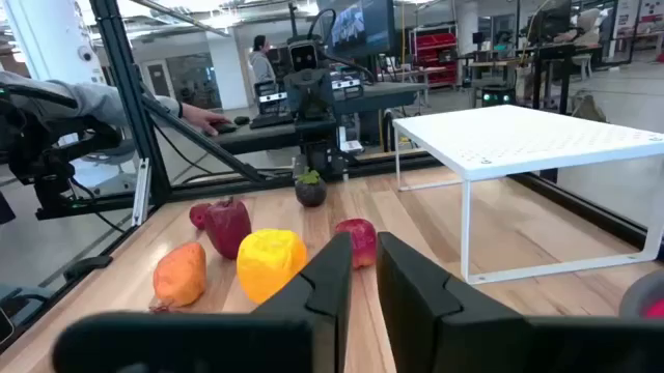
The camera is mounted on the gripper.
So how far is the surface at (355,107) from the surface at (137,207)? 72.0 cm
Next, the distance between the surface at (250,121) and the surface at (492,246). 97.7 cm
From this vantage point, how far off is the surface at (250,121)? 121.1 cm
